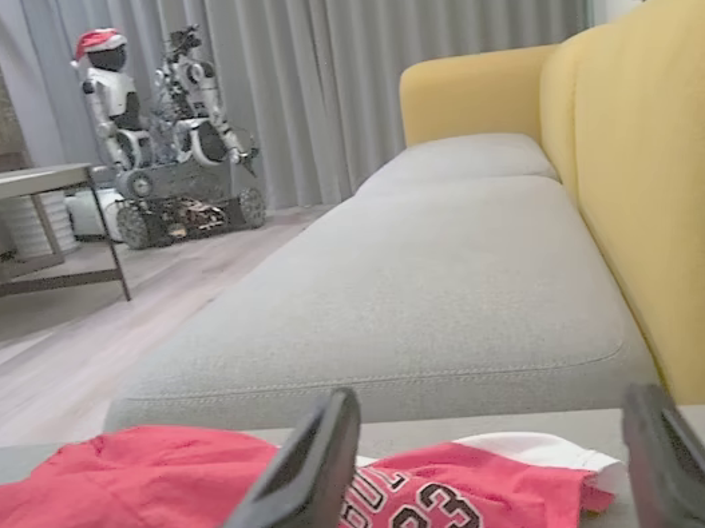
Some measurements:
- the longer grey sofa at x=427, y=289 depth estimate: 0.74m.
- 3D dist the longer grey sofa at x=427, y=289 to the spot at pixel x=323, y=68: 3.25m.
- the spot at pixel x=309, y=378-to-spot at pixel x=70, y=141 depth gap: 3.50m.
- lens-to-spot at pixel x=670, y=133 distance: 0.56m.
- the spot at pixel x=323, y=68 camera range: 3.81m.
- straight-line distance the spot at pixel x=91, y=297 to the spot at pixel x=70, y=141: 1.83m.
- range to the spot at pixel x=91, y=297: 2.60m.
